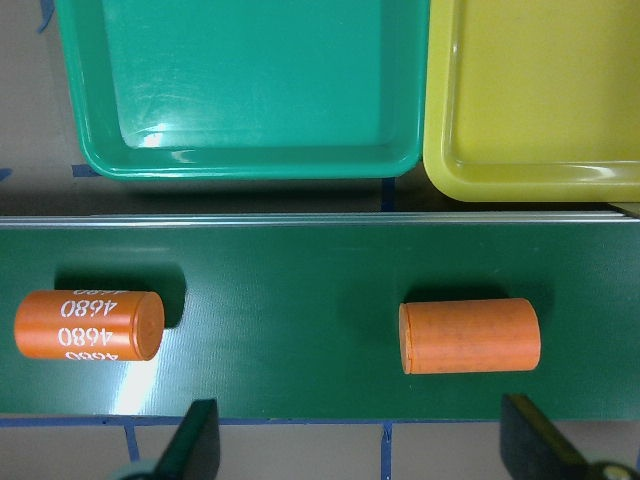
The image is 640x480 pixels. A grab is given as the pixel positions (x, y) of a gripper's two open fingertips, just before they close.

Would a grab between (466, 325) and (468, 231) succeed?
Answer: No

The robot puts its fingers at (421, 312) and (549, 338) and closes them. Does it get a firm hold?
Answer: No

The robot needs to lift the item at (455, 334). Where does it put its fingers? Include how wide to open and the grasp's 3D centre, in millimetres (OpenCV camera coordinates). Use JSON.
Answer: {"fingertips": [[443, 376], [444, 273]], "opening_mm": 76, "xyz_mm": [81, 58, 310]}

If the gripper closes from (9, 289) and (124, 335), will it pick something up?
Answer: No

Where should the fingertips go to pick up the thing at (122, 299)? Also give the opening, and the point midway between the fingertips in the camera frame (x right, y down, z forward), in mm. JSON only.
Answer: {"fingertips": [[57, 263], [133, 363]], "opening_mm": 85, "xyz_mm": [-154, 51, 317]}

